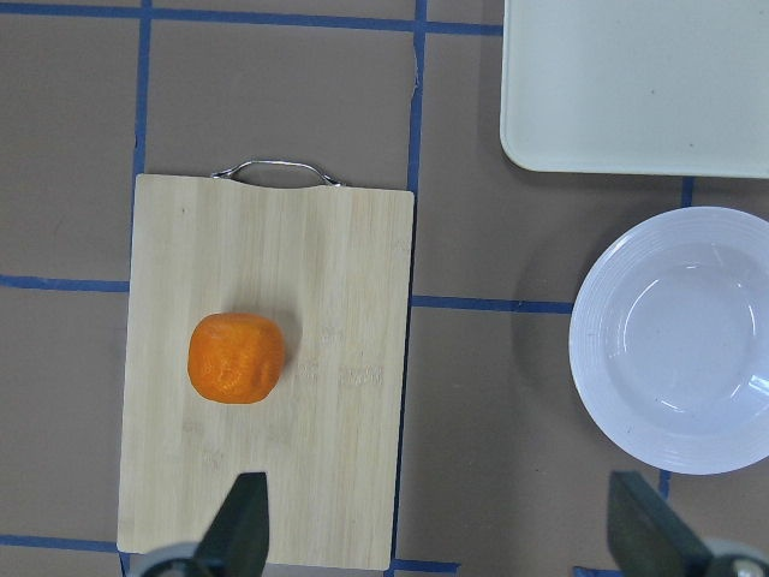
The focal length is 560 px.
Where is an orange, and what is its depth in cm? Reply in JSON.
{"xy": [236, 357], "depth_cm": 42.0}
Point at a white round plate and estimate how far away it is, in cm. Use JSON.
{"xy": [668, 335], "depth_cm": 48.6}
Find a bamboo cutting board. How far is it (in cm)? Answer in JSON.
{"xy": [314, 259], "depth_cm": 48.8}
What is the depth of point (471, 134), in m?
0.489
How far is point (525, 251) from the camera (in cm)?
49.2
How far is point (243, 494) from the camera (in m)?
0.134
